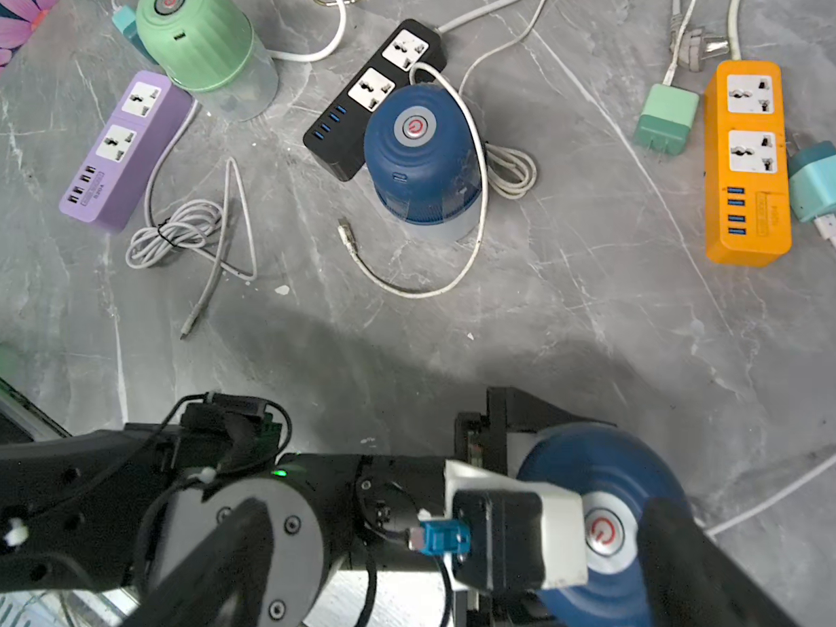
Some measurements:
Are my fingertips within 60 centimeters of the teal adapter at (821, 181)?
Yes
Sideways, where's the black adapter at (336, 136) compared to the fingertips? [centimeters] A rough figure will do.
The lateral offset of the black adapter at (336, 136) from the gripper fingertips is 10 centimeters left.
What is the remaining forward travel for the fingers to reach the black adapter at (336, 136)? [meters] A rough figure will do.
Projected onto the approach axis, the distance from the fingertips to the black adapter at (336, 136) comes to 0.36 meters.
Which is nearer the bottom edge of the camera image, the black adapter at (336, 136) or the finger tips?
The finger tips are closer to the bottom edge than the black adapter at (336, 136).
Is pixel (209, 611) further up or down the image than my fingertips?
Pixel (209, 611) is further down in the image.
